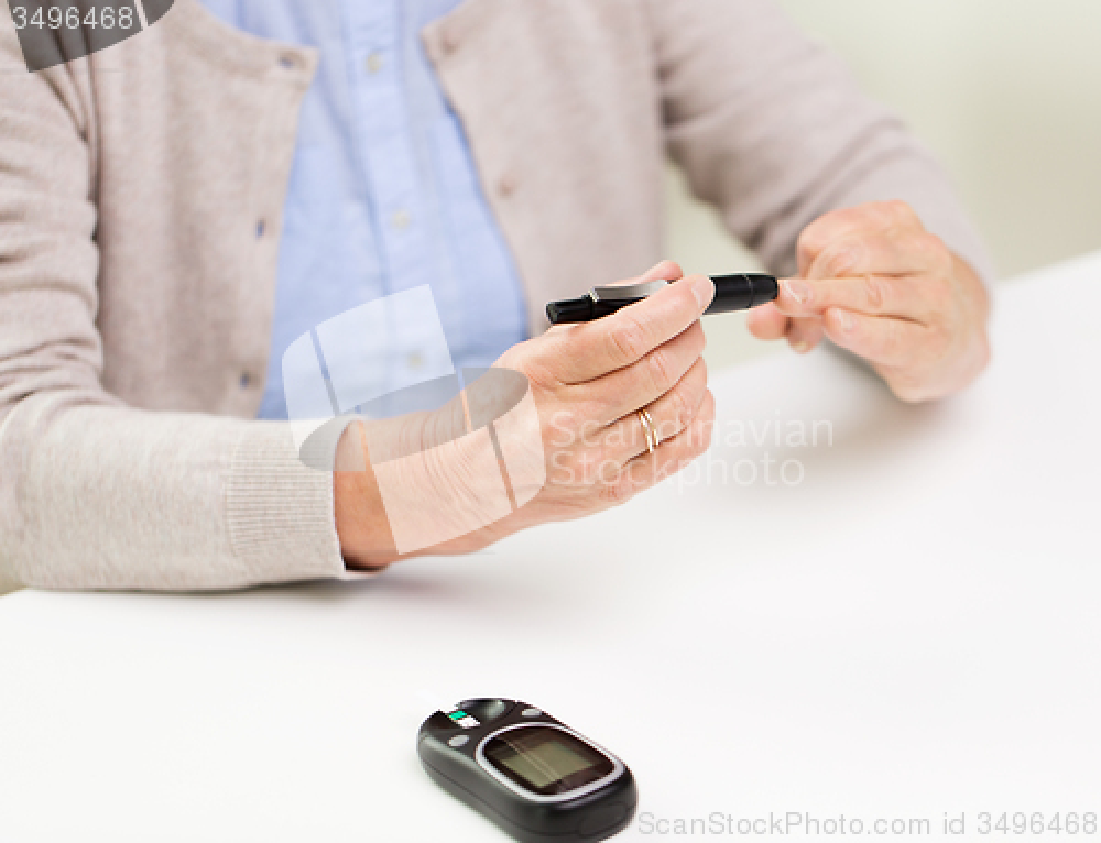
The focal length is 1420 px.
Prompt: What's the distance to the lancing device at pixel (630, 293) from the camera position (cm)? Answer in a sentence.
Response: The range from the camera to the lancing device at pixel (630, 293) is 59.4 cm.

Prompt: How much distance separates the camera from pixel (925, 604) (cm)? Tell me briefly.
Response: The scene depth at pixel (925, 604) is 61.2 cm.

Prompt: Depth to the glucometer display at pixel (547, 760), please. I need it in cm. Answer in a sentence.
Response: Relative to the camera, the glucometer display at pixel (547, 760) sits at a depth of 50.1 cm.

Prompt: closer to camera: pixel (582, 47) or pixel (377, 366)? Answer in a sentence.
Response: Of pixel (377, 366) and pixel (582, 47), the one nearer the lens is pixel (377, 366).

